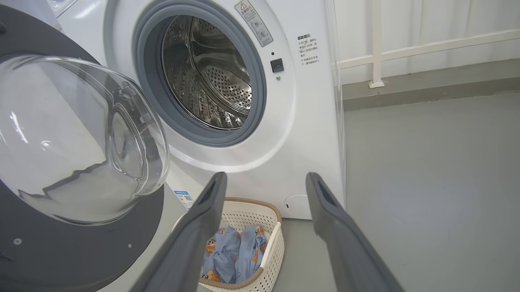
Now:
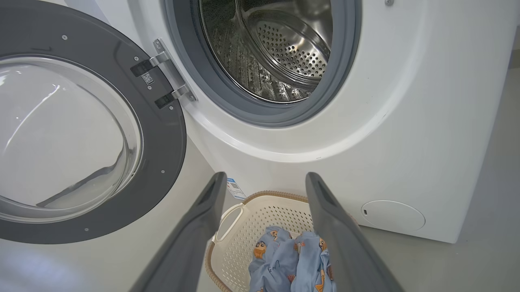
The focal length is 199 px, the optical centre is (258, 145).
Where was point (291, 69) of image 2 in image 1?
[235, 103]
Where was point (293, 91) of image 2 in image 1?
[236, 119]
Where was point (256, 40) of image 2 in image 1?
[205, 78]
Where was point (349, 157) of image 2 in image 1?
[270, 165]
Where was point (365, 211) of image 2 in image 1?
[287, 206]
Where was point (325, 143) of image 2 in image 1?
[255, 157]
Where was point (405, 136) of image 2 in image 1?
[297, 149]
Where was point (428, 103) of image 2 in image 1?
[304, 130]
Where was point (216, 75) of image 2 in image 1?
[174, 107]
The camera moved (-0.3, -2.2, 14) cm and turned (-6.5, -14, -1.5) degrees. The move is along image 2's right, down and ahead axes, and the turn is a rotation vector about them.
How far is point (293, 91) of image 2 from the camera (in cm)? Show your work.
Same point in image 1: (236, 119)
Lens distortion: small
Corrected for the turn = (236, 119) rotated by (6.5, 14, 1.5) degrees = (286, 95)
Disparity in x = 286 - 293 = -7 px, too small to triangulate
Depth by eye: about 56.4 cm
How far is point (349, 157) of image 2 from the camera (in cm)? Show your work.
Same point in image 1: (270, 165)
Lens distortion: small
Corrected for the turn = (270, 165) rotated by (6.5, 14, 1.5) degrees = (320, 144)
Disparity in x = 320 - 349 = -29 px
Pixels from centre = 320 - 258 = 62 px
Depth = (focal length * move right - pixels from centre * move ahead) / disparity = (199 * (-0.3) - 62 * 14) / (-29) = (-59.7 - 868) / (-29) = -927.7 / (-29) = 32.0 cm
